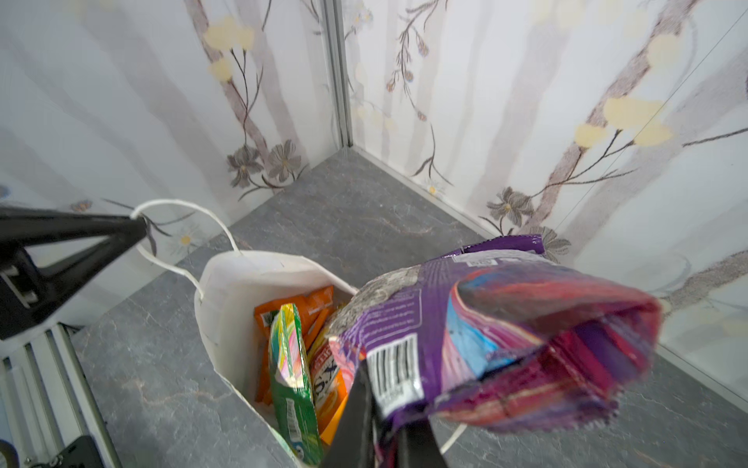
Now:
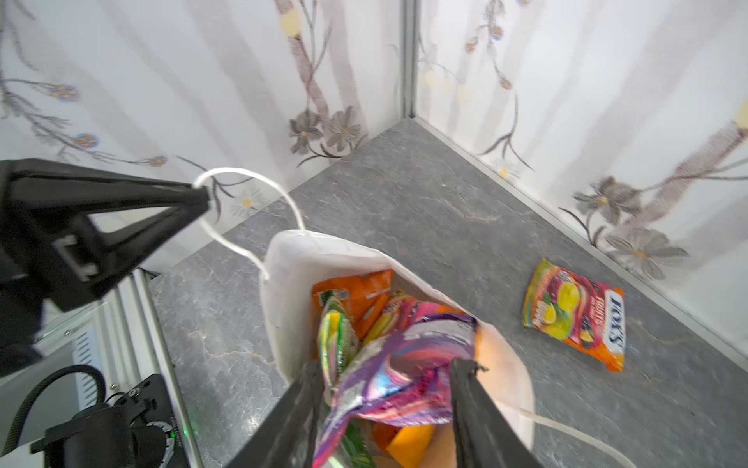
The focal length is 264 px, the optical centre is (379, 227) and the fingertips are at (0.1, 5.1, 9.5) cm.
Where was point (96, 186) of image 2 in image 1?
[37, 223]
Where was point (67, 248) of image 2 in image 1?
[11, 278]
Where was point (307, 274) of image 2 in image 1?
[247, 296]
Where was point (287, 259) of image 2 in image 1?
[225, 281]
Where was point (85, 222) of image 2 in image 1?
[25, 256]
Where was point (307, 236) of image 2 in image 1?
[241, 256]
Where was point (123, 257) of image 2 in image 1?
[62, 285]
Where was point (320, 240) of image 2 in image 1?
[254, 259]
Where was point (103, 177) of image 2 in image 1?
[42, 215]
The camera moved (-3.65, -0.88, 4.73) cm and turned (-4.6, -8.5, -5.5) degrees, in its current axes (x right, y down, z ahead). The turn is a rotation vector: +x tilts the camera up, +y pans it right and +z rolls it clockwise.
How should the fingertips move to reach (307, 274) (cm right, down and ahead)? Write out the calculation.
Same point in image 1: (247, 296)
Lens distortion: small
Without the rotation = (247, 296) rotated by (4.6, 8.5, 5.5) degrees = (290, 260)
Parallax in x = 290 − 307 = -17 px
Pixels from centre = 290 − 379 = -89 px
Depth = (focal length × move right − pixels from centre × move ahead) / parallax = (264 × (-3.65) − (-89) × 4.73) / (-17) = (-963.6 − (-420.97)) / (-17) = -542.63 / (-17) = 31.9 cm
Right of the camera ≈ -8.8 cm
Down from the camera ≈ 5.3 cm
Offset = (right, down, depth) − fingertips = (-8.8, 5.3, 31.9) − (0.1, 5.1, 9.5) = (-8.9, 0.2, 22.4) cm
Would the fingertips close on that exact spot? no
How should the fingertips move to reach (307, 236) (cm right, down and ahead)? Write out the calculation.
Same point in image 1: (241, 256)
Lens distortion: small
Without the rotation = (241, 256) rotated by (4.6, 8.5, 5.5) degrees = (287, 223)
Parallax in x = 287 − 307 = -20 px
Pixels from centre = 287 − 379 = -92 px
Depth = (focal length × move right − pixels from centre × move ahead) / parallax = (264 × (-3.65) − (-92) × 4.73) / (-20) = (-963.6 − (-435.16)) / (-20) = -528.44 / (-20) = 26.4 cm
Right of the camera = (x − centre x) × depth / focal length = (307 − 379) × 26.4 / 264 = -7.2 cm
Down from the camera = (y − centre y) × depth / focal length = (236 − 227) × 26.4 / 264 = 0.9 cm
Offset = (right, down, depth) − fingertips = (-7.2, 0.9, 26.4) − (0.1, 5.1, 9.5) = (-7.3, -4.2, 16.9) cm
Would the fingertips close on that exact spot? no
